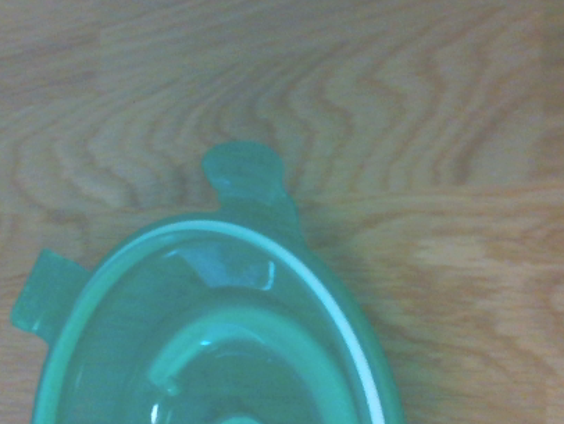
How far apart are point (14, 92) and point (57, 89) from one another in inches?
1.38

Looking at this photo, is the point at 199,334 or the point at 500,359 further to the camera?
the point at 199,334

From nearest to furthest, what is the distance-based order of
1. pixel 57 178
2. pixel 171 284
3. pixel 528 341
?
pixel 528 341, pixel 171 284, pixel 57 178

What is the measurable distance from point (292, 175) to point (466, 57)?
0.071m

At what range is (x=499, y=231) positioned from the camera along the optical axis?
0.777ft

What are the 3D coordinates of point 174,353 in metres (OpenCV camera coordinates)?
(-0.038, 0.050, 0.295)

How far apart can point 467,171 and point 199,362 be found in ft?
0.373

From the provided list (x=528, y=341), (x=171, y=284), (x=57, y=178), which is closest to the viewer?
(x=528, y=341)

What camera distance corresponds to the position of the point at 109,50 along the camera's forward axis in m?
0.358

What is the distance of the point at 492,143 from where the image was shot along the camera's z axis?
0.241 meters

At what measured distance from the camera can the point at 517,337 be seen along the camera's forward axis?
9.08 inches

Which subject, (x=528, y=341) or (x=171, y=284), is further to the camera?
(x=171, y=284)

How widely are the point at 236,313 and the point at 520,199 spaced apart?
96 millimetres

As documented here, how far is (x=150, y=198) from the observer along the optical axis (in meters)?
0.333

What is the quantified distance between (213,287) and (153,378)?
4.8cm

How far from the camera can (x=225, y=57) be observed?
1.026 feet

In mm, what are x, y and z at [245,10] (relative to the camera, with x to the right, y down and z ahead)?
(-13, -74, 308)

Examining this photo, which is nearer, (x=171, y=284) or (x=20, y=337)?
(x=171, y=284)

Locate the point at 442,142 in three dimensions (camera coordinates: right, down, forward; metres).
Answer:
(0.047, -0.021, 0.251)

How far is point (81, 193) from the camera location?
36.3 centimetres

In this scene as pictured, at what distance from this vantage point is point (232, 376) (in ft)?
0.931

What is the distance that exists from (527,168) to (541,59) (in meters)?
0.030

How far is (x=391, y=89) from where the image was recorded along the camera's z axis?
0.868ft
